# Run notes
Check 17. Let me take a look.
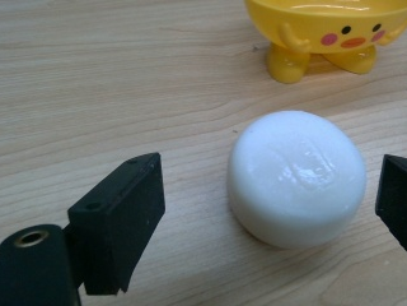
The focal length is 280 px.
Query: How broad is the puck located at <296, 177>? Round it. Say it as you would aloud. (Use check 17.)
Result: six centimetres
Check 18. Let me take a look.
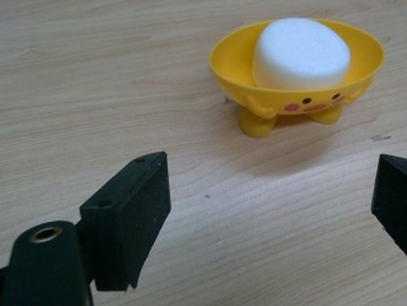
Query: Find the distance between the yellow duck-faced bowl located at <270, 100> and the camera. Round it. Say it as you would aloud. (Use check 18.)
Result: seventeen centimetres
